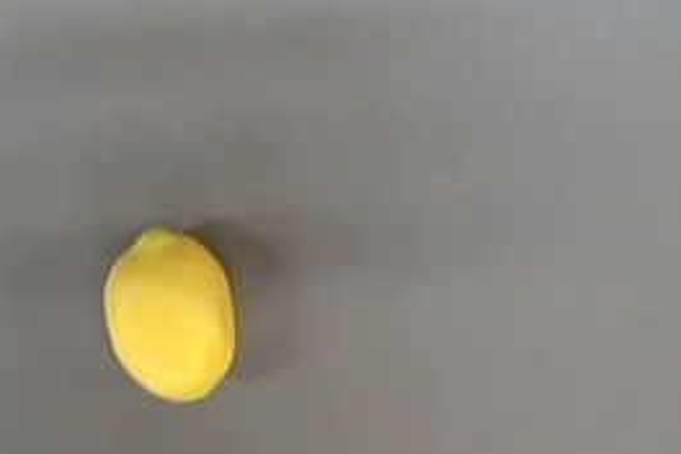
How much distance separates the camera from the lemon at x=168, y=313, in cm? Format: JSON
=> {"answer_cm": 48.4}
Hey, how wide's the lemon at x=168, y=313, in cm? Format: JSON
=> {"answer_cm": 6.5}
